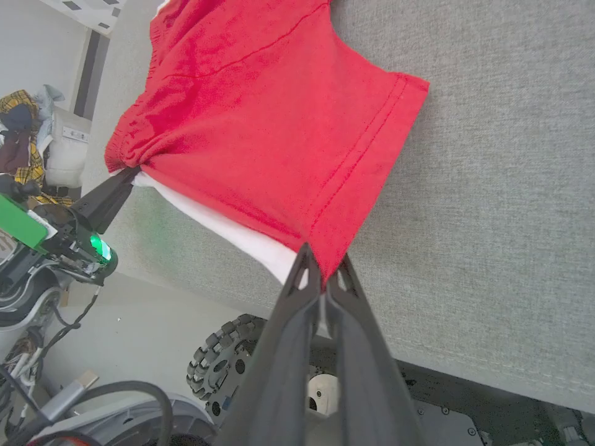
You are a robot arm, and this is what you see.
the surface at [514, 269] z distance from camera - 5 inches
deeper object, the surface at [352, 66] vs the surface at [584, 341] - the surface at [352, 66]
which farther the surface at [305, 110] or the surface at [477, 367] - the surface at [305, 110]
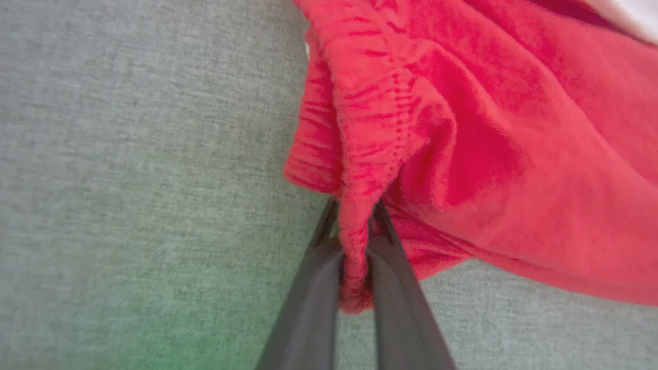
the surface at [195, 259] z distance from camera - 4 inches
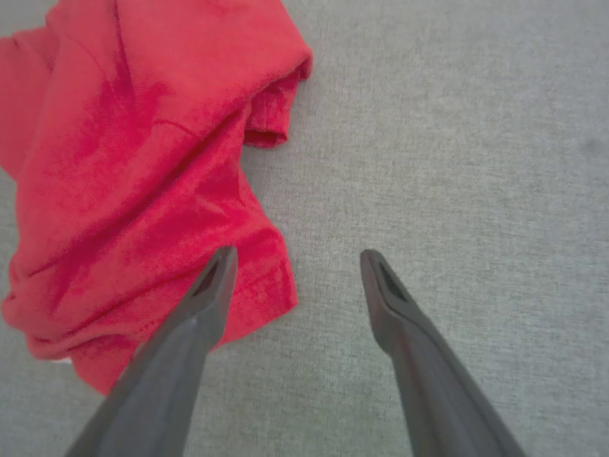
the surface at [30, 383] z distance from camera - 5 inches
